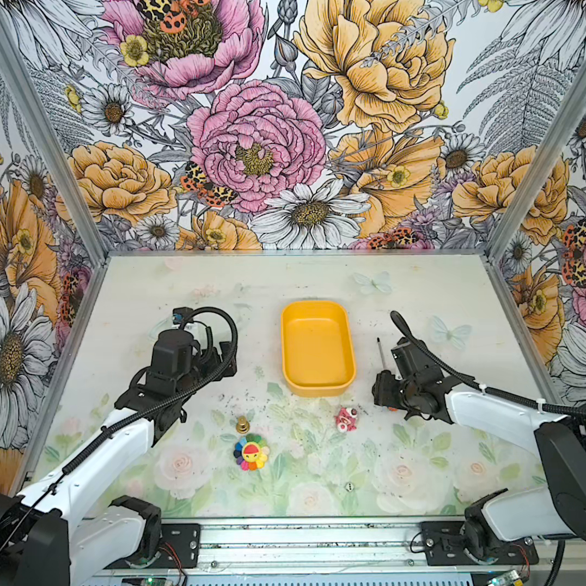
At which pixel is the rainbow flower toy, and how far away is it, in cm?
(251, 451), 85.1 cm
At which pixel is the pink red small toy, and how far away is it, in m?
(345, 419), 0.864 m
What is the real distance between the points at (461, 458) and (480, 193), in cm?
69.1
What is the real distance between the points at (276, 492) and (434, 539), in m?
0.300
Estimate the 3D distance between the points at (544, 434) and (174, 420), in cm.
49.5
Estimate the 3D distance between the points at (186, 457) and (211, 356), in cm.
28.3
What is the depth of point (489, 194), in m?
1.125
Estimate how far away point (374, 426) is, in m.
0.904
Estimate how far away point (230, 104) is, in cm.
93.9
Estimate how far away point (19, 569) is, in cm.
40.2
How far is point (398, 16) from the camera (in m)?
0.813
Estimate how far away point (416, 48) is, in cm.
85.7
